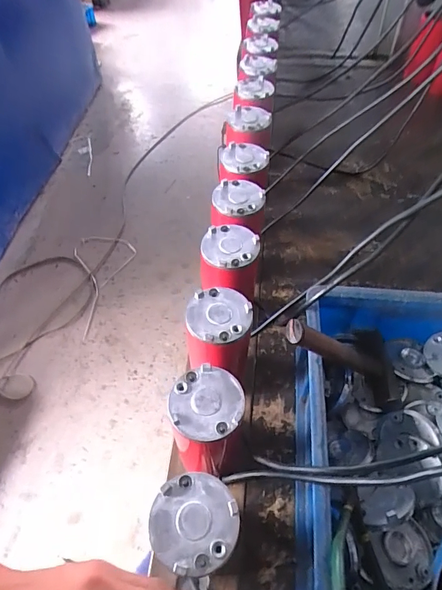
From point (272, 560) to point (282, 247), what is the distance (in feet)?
1.623

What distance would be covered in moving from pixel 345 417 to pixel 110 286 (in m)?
1.437

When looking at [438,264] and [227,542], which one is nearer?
[227,542]

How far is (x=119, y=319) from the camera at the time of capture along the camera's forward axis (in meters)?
1.644

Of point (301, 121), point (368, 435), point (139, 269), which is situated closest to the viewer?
point (368, 435)

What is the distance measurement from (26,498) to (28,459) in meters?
0.149

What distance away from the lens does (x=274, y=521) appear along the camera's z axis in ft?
1.585

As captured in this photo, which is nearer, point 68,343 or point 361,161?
point 361,161

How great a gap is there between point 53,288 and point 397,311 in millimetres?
1613

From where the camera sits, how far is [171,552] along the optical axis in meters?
0.319

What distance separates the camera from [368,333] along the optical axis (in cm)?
54.1

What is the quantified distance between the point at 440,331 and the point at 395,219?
191 millimetres

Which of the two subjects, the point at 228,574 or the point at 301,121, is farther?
the point at 301,121

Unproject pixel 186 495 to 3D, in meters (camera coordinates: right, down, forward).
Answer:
(-0.030, 0.173, 0.344)

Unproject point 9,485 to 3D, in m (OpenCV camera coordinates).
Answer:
(-0.677, 0.608, 1.267)

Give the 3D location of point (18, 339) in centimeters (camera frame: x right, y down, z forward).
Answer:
(-82.6, 18.1, 161.9)

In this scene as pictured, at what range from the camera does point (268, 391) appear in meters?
0.583

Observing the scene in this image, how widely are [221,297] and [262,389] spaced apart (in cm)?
19.0

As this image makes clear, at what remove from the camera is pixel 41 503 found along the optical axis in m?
1.221

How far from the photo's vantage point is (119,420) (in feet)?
4.619

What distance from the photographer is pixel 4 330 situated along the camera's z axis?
5.415 feet

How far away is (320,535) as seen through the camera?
35.3 cm

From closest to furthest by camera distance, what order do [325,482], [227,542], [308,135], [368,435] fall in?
[227,542]
[325,482]
[368,435]
[308,135]
